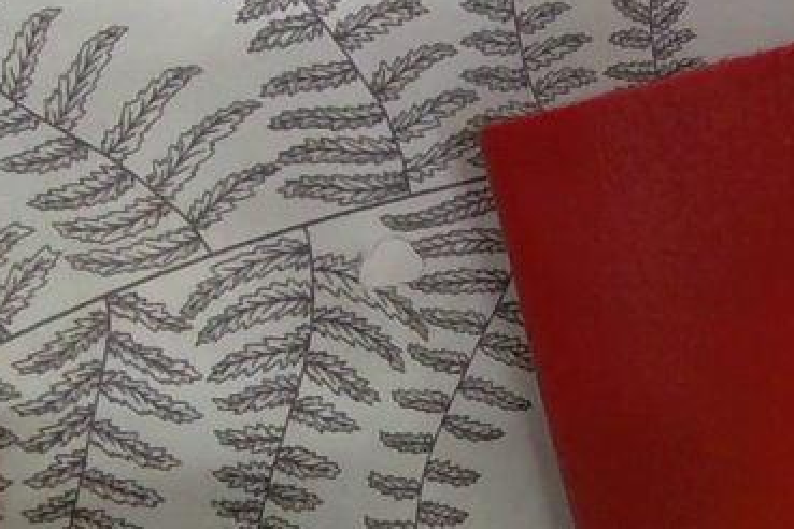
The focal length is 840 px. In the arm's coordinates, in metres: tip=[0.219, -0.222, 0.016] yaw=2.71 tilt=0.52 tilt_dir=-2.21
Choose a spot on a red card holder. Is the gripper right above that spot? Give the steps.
Red card holder: pixel (771, 246)
Going straight down, the gripper lands at: (404, 451)
Error right in the image: about 0.041 m
Error up in the image: about 0.024 m
Image right, in the arm's axes = (cos(yaw), sin(yaw)) = (cos(2.71), sin(2.71)) = (-0.908, 0.418)
Image up, in the arm's axes = (-sin(yaw), cos(yaw)) = (-0.418, -0.908)
Move = error right * image right + error up * image up = 0.041 * (-0.908, 0.418) + 0.024 * (-0.418, -0.908) = (-0.047, -0.005) m
New position = tip + move = (0.219, -0.222) + (-0.047, -0.005) = (0.172, -0.227) m
Distance to move = sqrt((-0.047)^2 + (-0.005)^2) = 0.047 m
Lined up (within 0.02 m)? 0.047 >= 0.02, so no
